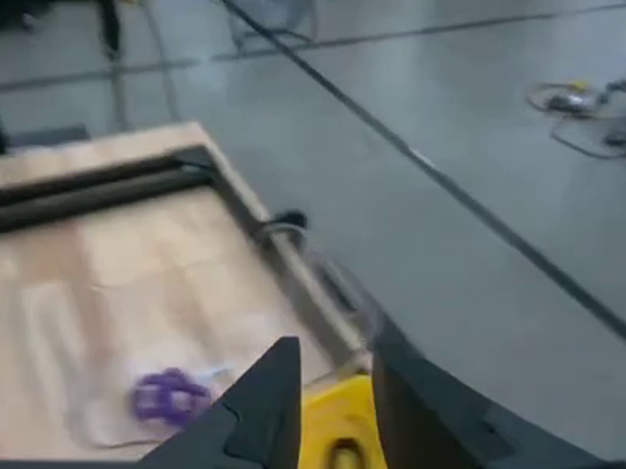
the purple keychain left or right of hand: Left.
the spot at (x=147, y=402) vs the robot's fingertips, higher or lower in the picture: Lower.
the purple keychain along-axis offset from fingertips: 29.7 cm.
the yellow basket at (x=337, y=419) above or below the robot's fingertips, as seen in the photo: Below.
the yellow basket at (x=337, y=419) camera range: 46.2 cm.
